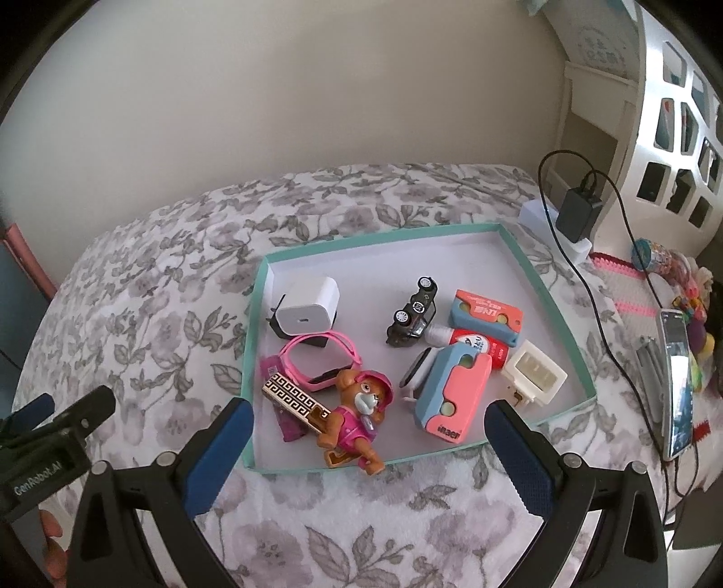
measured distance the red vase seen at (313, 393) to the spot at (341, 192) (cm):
can't see any red vase
the dog figurine depth value (cm):
18.2
